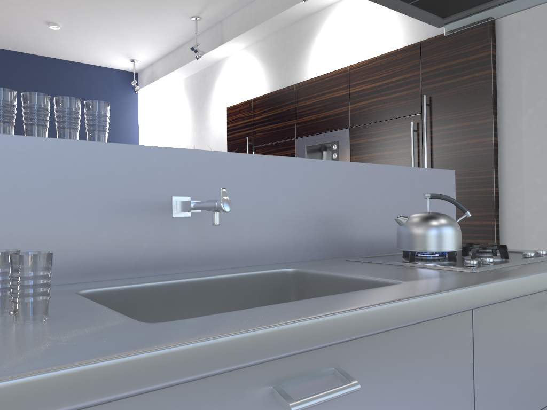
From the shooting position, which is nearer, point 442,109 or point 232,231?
point 232,231

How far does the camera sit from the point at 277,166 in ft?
5.64

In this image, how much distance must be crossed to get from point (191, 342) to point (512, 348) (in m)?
1.02

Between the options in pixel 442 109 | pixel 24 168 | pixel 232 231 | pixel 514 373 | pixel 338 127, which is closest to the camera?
pixel 24 168

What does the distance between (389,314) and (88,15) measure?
5.92 metres

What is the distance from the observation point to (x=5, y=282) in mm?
871

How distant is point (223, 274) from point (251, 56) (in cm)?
495

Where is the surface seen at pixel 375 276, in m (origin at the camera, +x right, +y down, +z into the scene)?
(0.29, 0.20, 1.36)

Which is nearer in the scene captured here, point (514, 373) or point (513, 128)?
point (514, 373)

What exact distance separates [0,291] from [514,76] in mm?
3519

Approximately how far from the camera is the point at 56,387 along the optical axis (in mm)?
572

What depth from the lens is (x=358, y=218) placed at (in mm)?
1979

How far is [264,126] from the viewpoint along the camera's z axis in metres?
5.63

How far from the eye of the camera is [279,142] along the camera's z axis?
5.41 metres

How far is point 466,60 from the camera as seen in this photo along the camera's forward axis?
3.60 metres

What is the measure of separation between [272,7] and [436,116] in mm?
2334

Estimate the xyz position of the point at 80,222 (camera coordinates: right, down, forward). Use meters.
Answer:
(-0.53, 0.05, 1.29)

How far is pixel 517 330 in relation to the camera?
134 centimetres

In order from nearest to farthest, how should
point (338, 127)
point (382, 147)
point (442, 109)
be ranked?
point (442, 109) < point (382, 147) < point (338, 127)

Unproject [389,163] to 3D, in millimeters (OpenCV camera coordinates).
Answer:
(1023, -365, 4173)

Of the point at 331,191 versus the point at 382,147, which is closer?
the point at 331,191

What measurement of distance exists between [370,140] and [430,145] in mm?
637

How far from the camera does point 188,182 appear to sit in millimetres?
1498
